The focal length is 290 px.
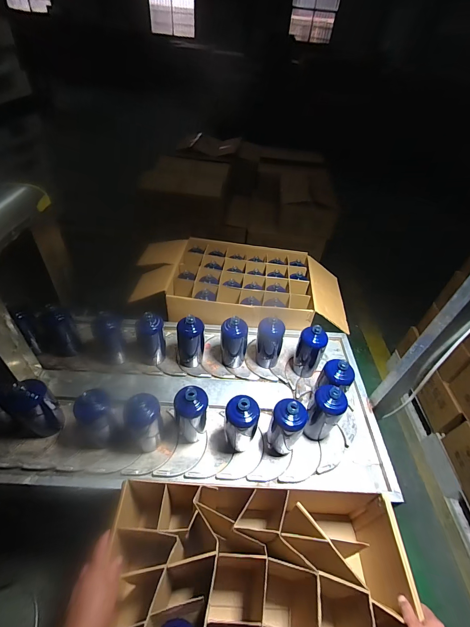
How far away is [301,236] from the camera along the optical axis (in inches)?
75.24

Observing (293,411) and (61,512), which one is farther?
(61,512)

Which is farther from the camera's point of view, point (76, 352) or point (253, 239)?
point (253, 239)

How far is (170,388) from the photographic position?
0.868 meters

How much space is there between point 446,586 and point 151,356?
142.0 centimetres

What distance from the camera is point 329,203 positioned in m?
1.837

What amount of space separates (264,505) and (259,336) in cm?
44.9

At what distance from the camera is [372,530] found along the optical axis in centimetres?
65.5

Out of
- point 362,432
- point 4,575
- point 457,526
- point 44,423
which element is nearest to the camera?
point 44,423

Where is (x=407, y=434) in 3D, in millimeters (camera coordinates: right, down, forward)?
(954, 668, 1608)

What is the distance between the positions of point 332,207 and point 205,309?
4.150 ft

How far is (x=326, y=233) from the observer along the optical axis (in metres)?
1.897

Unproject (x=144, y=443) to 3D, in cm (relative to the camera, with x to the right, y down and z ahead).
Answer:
(-22.5, 32.5, 72.5)

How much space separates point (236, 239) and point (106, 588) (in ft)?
5.742

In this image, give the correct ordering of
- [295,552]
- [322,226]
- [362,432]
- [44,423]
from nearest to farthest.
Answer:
1. [295,552]
2. [44,423]
3. [362,432]
4. [322,226]

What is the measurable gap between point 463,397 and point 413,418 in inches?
14.65

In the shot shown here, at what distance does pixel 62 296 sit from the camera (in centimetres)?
98.3

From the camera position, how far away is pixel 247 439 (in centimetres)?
75.5

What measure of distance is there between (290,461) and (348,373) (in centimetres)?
27.5

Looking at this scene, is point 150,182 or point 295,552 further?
point 150,182

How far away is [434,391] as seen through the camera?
1.505 metres

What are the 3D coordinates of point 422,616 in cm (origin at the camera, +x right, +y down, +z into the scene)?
(31.6, 51.2, 49.2)

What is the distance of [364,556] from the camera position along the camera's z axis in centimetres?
67.9
